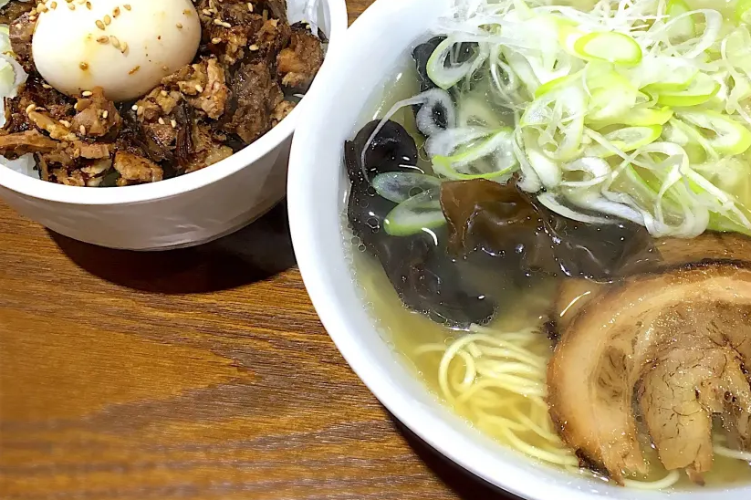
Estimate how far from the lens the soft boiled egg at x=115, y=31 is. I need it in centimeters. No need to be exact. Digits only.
36
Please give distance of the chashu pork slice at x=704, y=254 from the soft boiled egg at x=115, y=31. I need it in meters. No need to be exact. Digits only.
0.20
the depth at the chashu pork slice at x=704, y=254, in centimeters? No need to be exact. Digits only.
34
